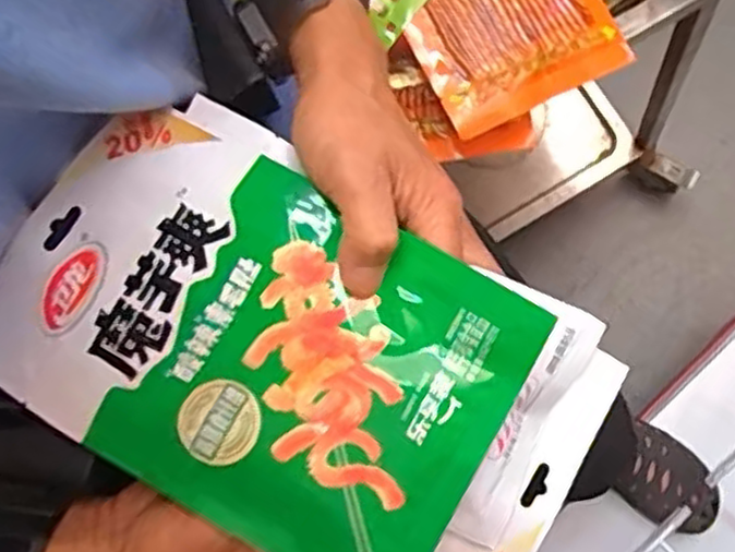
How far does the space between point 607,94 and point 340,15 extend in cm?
91.2

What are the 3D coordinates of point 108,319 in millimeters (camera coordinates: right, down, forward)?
(-115, 18, 385)

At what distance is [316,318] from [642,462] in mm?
826

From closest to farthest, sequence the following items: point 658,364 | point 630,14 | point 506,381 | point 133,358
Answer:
point 506,381 → point 133,358 → point 630,14 → point 658,364

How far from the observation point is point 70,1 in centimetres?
33.4

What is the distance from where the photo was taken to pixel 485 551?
0.40 metres

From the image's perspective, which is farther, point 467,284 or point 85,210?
point 85,210

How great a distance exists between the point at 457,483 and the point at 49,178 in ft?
0.80

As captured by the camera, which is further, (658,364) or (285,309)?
(658,364)

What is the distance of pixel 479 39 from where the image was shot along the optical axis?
24.44 inches

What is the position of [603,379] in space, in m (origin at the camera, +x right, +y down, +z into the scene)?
(0.126, 0.056, 0.402)

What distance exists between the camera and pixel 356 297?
0.36 m

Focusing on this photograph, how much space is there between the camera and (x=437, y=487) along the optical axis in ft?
1.14

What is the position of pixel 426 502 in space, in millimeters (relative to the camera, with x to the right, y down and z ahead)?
(28, 99, 349)

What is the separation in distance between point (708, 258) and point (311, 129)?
1.15m

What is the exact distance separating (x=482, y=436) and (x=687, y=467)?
0.81m

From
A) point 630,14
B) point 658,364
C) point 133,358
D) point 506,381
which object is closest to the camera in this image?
point 506,381

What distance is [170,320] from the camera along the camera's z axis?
1.242 ft

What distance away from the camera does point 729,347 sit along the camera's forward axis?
3.680ft

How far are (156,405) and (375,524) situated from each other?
11.2 cm

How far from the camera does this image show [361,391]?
0.35 m

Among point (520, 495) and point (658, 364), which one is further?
point (658, 364)

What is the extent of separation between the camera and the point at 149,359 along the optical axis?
0.38m
